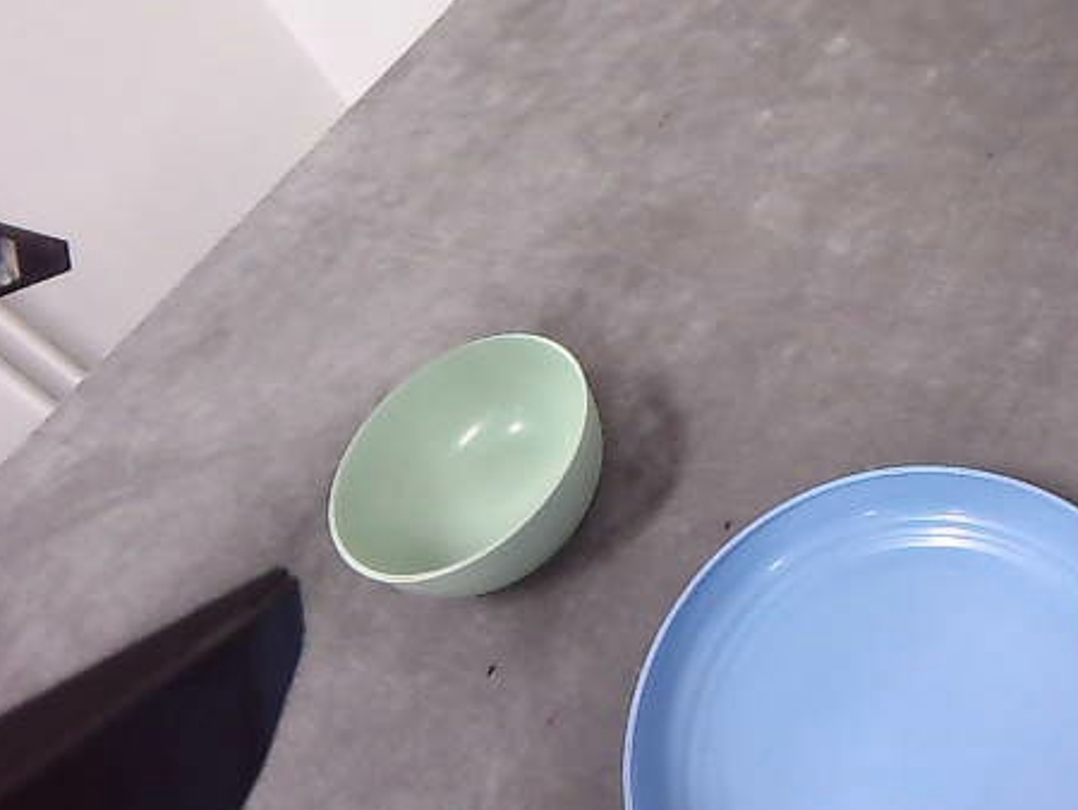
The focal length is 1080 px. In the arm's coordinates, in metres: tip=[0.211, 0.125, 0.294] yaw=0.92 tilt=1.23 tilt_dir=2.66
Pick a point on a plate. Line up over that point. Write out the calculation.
Plate: at (906, 708)
Where the gripper would land: below the image
Gap right in the image ≈ -0.039 m
Gap up in the image ≈ 0.127 m
Image right, in the arm's axes = (cos(yaw), sin(yaw)) = (cos(0.92), sin(0.92)) = (0.606, 0.796)
Image up, in the arm's axes = (-sin(yaw), cos(yaw)) = (-0.796, 0.606)
Move = gap right × image right + gap up × image up = -0.039 × (0.606, 0.796) + 0.127 × (-0.796, 0.606) = (-0.125, 0.046) m
New position = tip + move = (0.211, 0.125) + (-0.125, 0.046) = (0.086, 0.171) m
Distance to move = √((-0.125)² + 0.046²) = 0.133 m
Already lined up (within 0.02 m)? 0.133 ≥ 0.02, so no
